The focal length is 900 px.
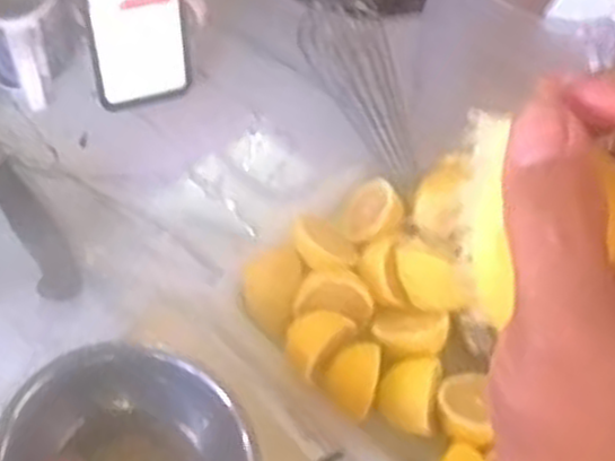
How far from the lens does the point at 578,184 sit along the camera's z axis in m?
0.223

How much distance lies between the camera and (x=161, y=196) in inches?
28.64

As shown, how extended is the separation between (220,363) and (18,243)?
0.188 m

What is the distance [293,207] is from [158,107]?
14.7 cm

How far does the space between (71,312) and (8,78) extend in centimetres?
21.2

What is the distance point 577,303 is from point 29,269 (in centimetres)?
53.7

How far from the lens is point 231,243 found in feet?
2.343

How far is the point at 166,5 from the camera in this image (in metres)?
0.713

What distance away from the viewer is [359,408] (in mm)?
634

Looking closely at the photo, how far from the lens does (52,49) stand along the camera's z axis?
71.7 cm

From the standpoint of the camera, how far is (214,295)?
686 millimetres

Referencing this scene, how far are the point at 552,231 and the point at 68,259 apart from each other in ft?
1.730

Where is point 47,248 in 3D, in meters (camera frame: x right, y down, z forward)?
(-0.205, 0.013, 0.689)

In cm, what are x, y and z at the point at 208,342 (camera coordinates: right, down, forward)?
(-7.5, 8.5, 67.4)

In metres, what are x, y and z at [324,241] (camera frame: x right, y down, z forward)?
(0.011, 0.009, 0.681)

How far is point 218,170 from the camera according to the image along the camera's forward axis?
746 millimetres

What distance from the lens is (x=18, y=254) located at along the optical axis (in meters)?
0.683

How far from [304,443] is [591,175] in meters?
0.462
